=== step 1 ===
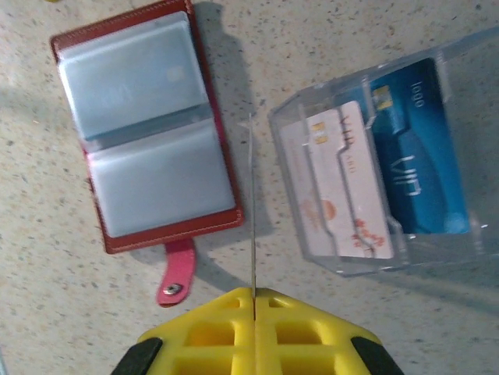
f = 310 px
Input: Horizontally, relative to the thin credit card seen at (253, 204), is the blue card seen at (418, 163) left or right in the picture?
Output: right
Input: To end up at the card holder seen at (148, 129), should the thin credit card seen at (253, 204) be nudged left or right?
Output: left
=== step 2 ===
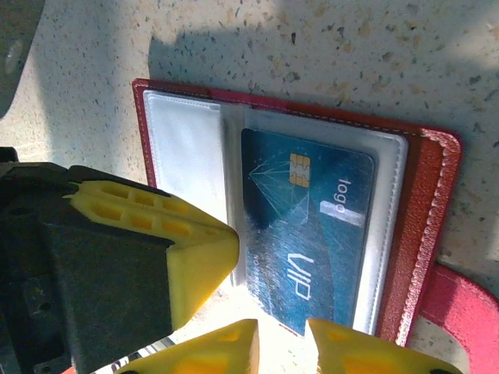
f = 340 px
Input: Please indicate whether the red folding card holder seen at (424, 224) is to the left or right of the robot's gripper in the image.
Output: right
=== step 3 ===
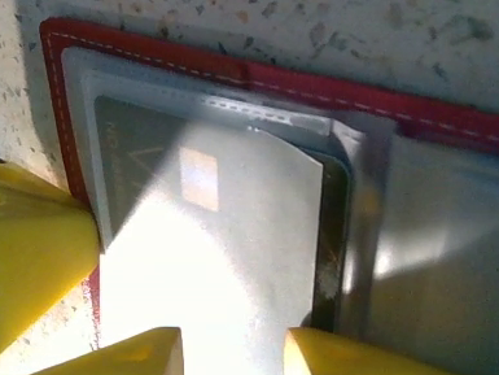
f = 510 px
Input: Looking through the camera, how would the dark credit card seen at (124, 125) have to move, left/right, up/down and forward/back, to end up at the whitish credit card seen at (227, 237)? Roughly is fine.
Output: 2cm to the right, 2cm down, 1cm back
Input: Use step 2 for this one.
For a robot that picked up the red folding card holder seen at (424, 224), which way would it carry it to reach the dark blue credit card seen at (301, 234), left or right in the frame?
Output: left
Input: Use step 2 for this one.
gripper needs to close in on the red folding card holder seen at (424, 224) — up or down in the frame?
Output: up
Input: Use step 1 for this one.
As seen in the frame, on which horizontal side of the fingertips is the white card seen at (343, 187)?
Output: right
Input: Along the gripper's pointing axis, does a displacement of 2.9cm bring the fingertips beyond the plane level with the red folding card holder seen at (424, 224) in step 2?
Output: yep
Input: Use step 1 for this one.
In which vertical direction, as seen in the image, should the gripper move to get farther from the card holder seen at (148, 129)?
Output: down
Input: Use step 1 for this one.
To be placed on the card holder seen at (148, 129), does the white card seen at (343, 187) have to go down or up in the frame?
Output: up
